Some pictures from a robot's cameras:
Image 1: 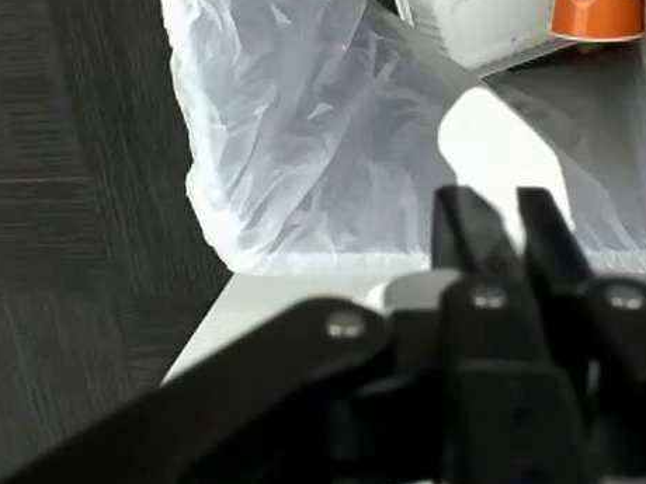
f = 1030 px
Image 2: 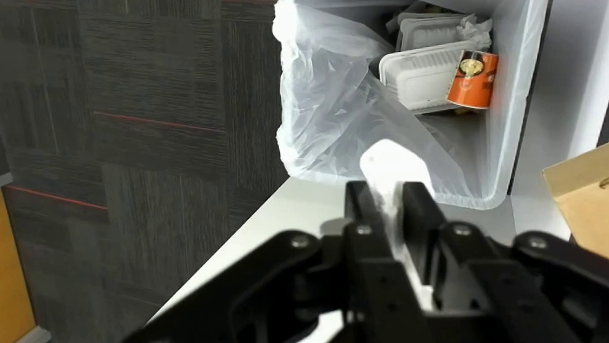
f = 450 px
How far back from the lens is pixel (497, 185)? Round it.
Approximately 0.7 m
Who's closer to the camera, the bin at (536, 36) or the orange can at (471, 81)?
The bin
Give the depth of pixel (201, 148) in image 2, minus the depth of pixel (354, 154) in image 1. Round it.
1.0 m
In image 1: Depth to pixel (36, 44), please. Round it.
Approximately 1.7 m
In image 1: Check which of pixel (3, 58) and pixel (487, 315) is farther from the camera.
Pixel (3, 58)
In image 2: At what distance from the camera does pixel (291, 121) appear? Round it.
Approximately 0.8 m
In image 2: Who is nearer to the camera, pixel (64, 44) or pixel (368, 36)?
Pixel (368, 36)
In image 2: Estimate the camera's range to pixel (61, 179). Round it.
Approximately 2.2 m
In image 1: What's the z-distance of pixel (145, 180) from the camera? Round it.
Approximately 1.7 m
